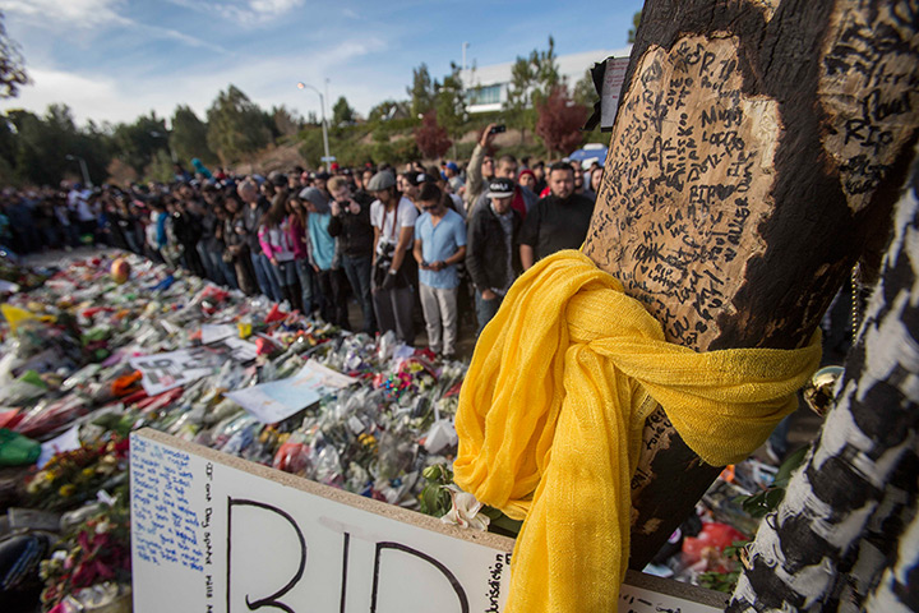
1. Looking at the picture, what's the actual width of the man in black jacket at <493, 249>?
~0.46 m
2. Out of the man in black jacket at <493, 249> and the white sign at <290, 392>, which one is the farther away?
The man in black jacket
